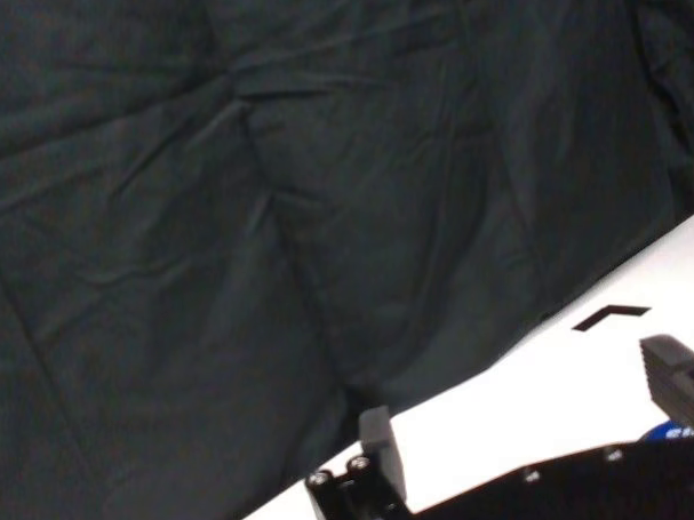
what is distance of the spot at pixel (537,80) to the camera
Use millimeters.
532 millimeters

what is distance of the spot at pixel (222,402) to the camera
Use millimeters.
444 millimeters

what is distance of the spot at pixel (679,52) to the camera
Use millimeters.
678 millimeters

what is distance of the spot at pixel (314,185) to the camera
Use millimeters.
464 millimeters

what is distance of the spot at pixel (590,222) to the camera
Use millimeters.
587 millimeters

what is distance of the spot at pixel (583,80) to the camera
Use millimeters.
559 millimeters

